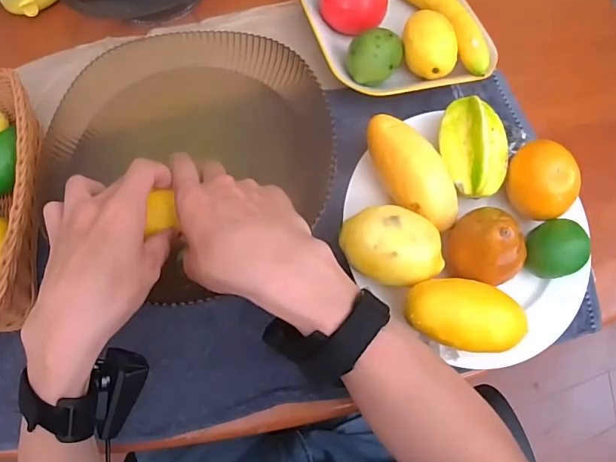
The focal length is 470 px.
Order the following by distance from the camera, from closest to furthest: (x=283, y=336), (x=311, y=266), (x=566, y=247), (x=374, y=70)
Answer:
(x=311, y=266) < (x=283, y=336) < (x=566, y=247) < (x=374, y=70)

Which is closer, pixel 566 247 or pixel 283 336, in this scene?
pixel 283 336

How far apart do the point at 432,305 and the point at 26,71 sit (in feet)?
1.705

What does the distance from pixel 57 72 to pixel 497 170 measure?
50.2cm

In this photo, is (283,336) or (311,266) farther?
(283,336)

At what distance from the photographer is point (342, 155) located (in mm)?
474

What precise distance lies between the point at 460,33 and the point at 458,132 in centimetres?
13.0

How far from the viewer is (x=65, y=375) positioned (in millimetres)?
240

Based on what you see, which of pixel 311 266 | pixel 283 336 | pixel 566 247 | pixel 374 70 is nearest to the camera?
pixel 311 266

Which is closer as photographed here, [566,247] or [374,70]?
[566,247]

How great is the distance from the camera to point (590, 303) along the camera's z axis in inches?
16.11

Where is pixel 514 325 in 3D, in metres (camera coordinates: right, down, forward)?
(0.168, 0.076, 0.345)

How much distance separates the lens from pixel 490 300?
0.342 meters

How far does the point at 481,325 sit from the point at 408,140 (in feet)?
0.534

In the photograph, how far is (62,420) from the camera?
24.2cm

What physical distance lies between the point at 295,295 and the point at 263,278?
2.2 centimetres

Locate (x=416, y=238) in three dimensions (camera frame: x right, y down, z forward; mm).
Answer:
(83, 6, 351)

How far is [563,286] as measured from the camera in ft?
1.304

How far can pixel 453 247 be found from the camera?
0.382m

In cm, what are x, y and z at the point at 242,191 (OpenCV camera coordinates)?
(-4.6, -2.8, 32.8)

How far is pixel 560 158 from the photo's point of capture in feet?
1.203

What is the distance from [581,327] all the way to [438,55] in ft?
1.014

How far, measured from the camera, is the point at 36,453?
0.256 metres
